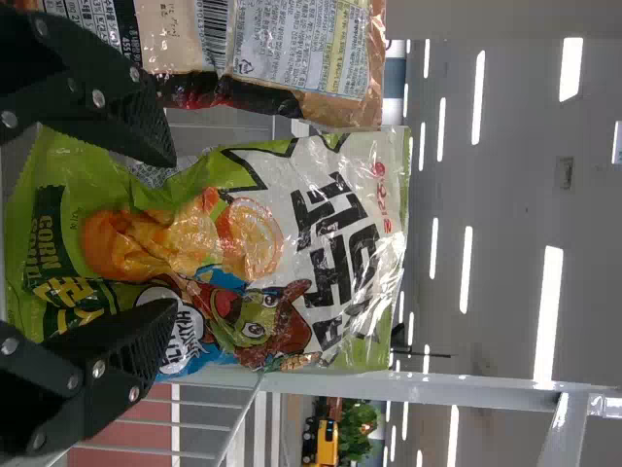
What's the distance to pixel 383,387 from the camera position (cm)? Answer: roughly 25.7 centimeters
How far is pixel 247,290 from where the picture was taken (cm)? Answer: roughly 19.6 centimeters
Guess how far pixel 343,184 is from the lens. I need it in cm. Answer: roughly 21.9 centimeters
